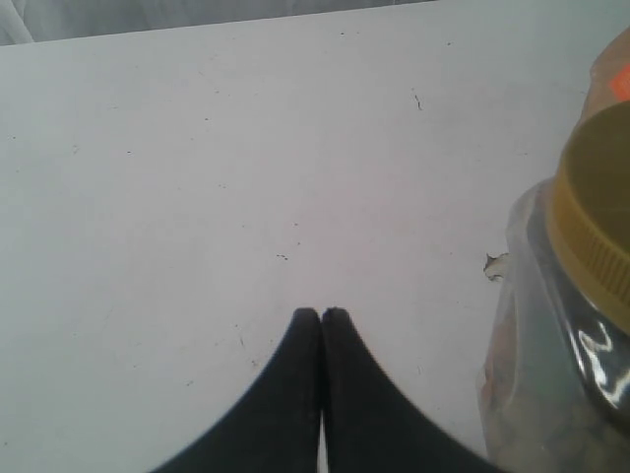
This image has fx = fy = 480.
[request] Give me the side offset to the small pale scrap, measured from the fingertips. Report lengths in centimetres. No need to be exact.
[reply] Something like 11 centimetres right.
